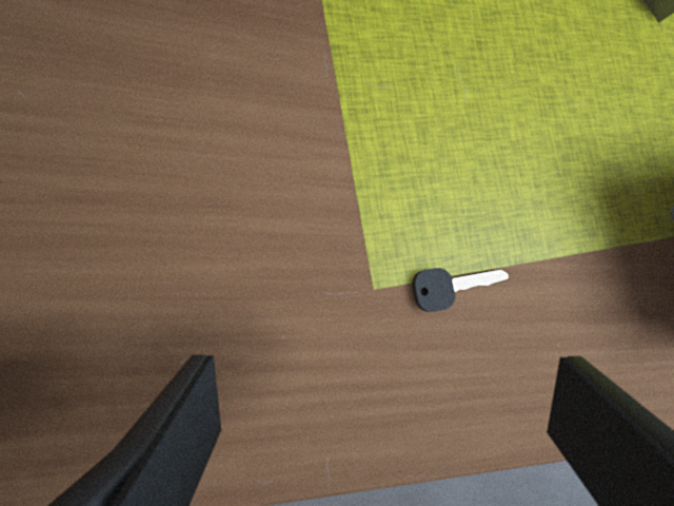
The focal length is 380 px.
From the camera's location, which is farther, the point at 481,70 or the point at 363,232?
the point at 481,70

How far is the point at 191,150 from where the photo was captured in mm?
155

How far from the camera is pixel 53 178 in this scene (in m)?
0.140

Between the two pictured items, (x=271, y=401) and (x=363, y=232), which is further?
(x=363, y=232)

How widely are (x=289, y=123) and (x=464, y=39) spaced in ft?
0.366

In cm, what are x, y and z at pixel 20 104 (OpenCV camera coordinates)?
(-11.7, -5.5, 14.0)

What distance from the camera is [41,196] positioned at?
0.138 metres

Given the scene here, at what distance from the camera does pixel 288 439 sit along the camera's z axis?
149mm

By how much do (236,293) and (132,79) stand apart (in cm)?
9.6

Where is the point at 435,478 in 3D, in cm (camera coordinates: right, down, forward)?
(4.3, 9.7, 16.4)

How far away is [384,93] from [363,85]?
0.011 m

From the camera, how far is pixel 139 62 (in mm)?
154

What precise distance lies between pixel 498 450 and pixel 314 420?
8.9 cm

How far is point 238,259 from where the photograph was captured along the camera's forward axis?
154 millimetres

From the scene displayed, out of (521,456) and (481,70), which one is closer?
(521,456)

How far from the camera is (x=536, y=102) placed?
21.0cm

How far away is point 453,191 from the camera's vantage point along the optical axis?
0.187 meters
